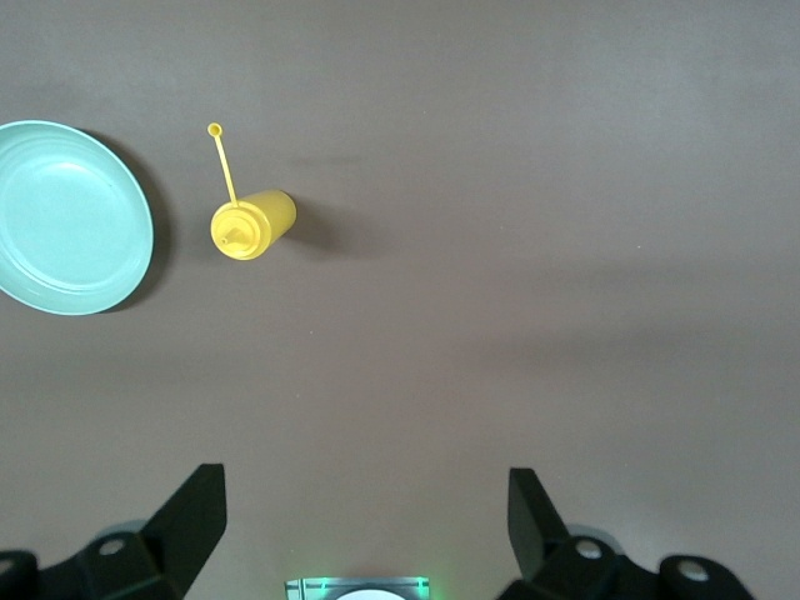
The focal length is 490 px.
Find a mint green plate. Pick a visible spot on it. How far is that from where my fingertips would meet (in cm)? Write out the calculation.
Where the fingertips would meet: at (371, 478), depth ≈ 16.4 cm
Mint green plate: at (76, 221), depth ≈ 51.3 cm
Ahead = object depth - fingertip depth = 51.3 - 16.4 = 34.9 cm
Right of the fingertips ≈ -33.9 cm
Down from the fingertips ≈ -14.6 cm
Straight-line distance = √(ahead² + right² + down²) = √(34.9² + (-33.9)² + (-14.6)²) = 50.8 cm
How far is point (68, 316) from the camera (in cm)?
54.8
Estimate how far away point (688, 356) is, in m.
0.569
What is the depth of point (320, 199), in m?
0.514
